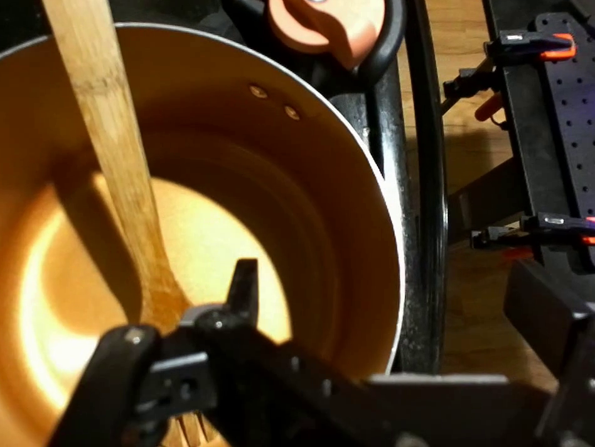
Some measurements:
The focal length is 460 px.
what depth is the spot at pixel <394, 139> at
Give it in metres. roughly 0.358 m
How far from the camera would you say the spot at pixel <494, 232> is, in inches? roughly 20.0 in
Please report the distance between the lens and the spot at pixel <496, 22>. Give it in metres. roughly 0.551 m
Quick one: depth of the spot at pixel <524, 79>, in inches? roughly 20.7 in
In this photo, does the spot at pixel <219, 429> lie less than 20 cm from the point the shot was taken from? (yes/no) yes
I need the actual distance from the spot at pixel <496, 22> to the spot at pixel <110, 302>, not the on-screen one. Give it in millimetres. roughly 527 mm
